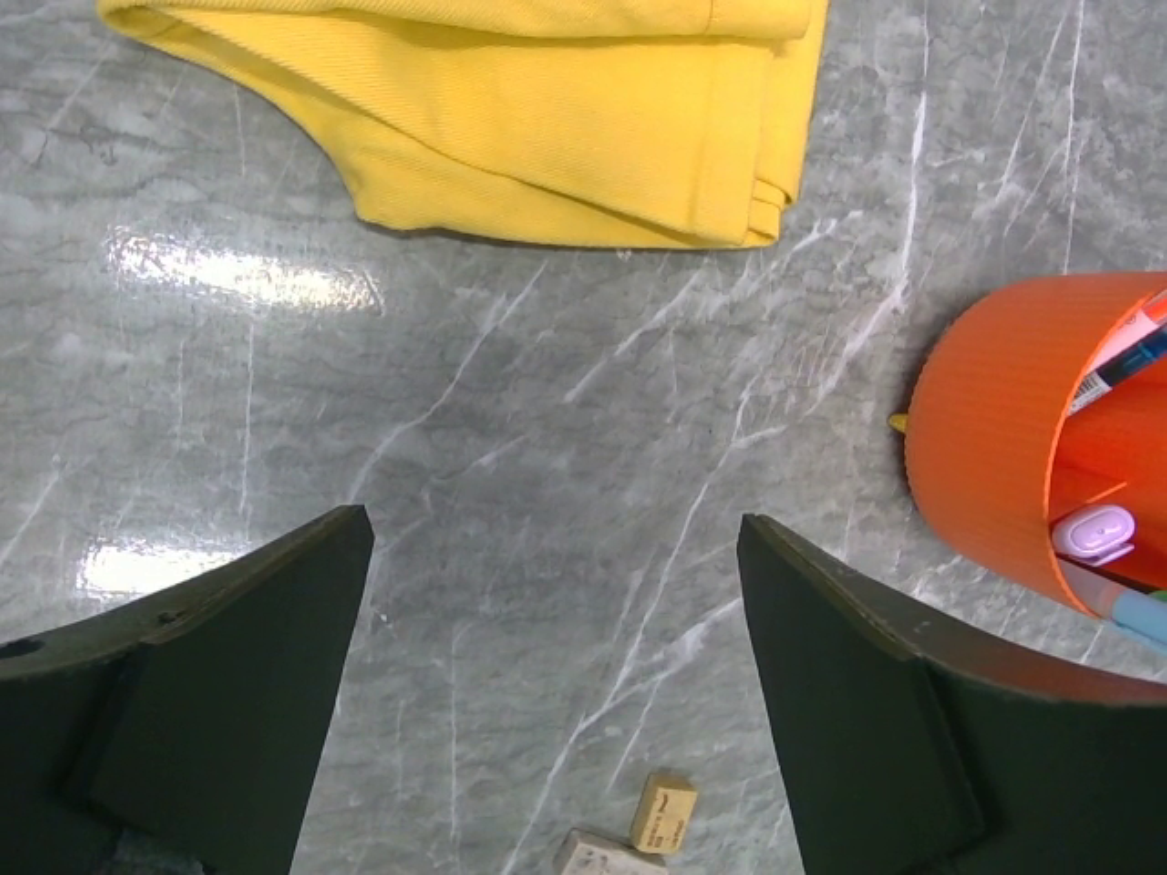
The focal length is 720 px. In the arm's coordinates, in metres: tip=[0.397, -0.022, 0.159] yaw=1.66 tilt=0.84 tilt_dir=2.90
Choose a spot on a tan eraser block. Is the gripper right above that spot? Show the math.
Tan eraser block: pixel (670, 797)
Going straight down, the gripper lands at: (442, 450)
Gap right in the image ≈ 0.103 m
Gap up in the image ≈ -0.166 m
Image right, in the arm's axes = (cos(yaw), sin(yaw)) = (cos(1.66), sin(1.66)) = (-0.089, 0.996)
Image up, in the arm's axes = (-sin(yaw), cos(yaw)) = (-0.996, -0.089)
Move = gap right × image right + gap up × image up = 0.103 × (-0.089, 0.996) + (-0.166) × (-0.996, -0.089) = (0.156, 0.117) m
New position = tip + move = (0.397, -0.022) + (0.156, 0.117) = (0.553, 0.095) m
Distance to move = √(0.156² + 0.117²) = 0.195 m
Lined up (within 0.02 m)? 0.195 ≥ 0.02, so no
